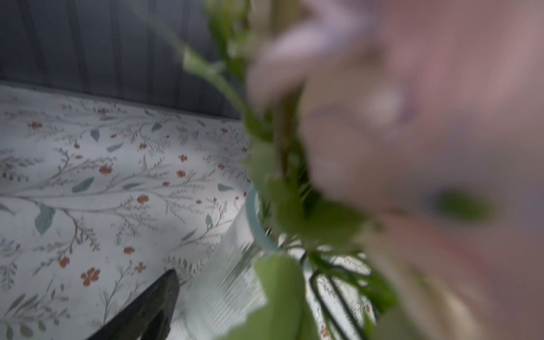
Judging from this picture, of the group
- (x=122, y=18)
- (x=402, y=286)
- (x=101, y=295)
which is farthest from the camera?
(x=122, y=18)

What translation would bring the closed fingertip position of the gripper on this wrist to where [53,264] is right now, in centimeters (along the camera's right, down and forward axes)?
(-23.5, 4.4, 11.0)

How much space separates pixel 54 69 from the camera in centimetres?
36.3

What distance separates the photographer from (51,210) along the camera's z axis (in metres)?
0.234

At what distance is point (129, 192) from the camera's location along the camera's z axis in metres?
0.288

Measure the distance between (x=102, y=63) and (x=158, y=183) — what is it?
0.276m

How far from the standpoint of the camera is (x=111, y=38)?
14.23 inches

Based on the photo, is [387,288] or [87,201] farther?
[87,201]

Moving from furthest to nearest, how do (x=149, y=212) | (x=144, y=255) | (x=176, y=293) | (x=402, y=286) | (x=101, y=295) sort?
(x=149, y=212), (x=144, y=255), (x=101, y=295), (x=176, y=293), (x=402, y=286)

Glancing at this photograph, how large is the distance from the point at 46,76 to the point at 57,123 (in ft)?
0.445

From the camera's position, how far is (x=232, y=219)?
1.084 ft

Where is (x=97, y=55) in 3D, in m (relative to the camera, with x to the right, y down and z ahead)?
(-0.341, -0.210, 0.372)

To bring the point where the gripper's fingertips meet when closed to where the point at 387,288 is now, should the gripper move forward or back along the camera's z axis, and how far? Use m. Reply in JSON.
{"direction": "back", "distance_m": 0.019}

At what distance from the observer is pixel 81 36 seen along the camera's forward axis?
346 mm

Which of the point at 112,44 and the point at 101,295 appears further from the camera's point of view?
the point at 112,44

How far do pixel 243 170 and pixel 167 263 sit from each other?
0.220m

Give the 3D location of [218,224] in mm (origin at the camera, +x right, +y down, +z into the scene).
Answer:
(-88, 83, 314)

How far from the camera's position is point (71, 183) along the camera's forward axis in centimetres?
26.4

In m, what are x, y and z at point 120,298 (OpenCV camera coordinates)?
(-0.166, 0.131, 0.208)

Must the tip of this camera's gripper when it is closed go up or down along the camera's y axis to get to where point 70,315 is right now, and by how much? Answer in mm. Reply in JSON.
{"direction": "down", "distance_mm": 82}

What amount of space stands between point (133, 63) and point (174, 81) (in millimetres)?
79

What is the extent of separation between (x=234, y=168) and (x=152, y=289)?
0.341m

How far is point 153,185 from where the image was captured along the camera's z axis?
0.311 meters

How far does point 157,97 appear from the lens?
0.463 m

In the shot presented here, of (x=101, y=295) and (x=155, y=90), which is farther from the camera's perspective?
(x=155, y=90)

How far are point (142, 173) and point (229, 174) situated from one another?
0.493 ft

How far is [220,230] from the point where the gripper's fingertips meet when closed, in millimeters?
233
